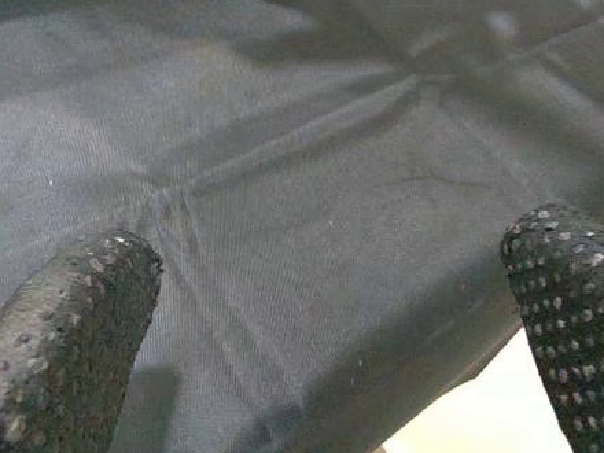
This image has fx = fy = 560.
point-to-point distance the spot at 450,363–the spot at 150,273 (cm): 11.4
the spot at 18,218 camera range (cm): 14.4
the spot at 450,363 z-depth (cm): 18.0
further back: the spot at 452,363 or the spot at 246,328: spot at 452,363
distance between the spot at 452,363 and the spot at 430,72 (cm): 12.5
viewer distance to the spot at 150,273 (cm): 10.1
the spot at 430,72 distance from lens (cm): 23.9
